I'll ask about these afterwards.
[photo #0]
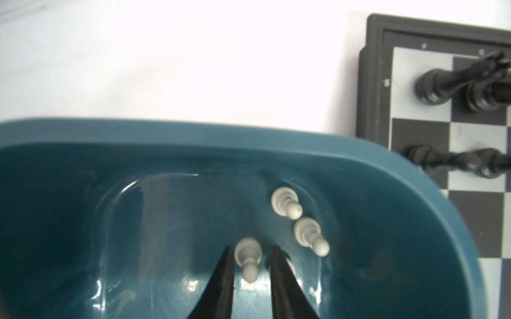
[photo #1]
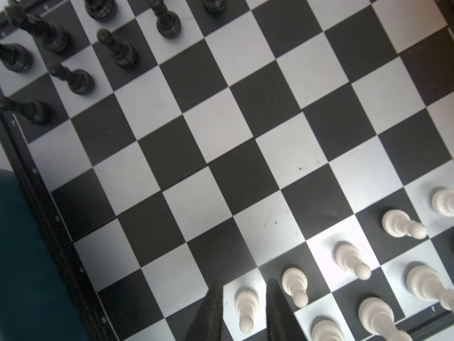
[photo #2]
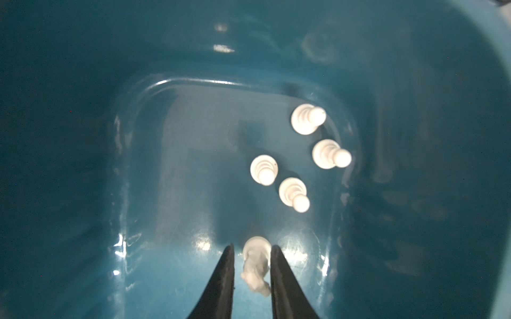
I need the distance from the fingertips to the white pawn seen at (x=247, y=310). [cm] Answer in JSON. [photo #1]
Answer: {"answer_cm": 4.7}
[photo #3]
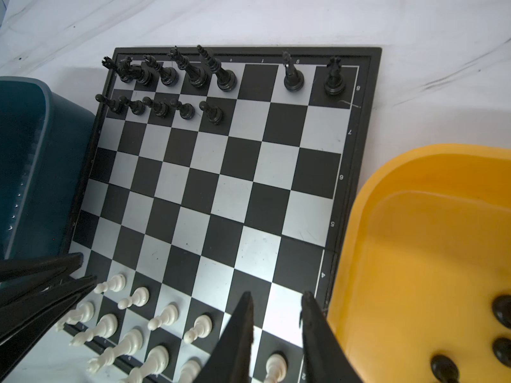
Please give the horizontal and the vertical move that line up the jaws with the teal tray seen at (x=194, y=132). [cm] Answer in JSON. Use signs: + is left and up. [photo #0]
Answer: {"left_cm": 1.4, "up_cm": 7.3}
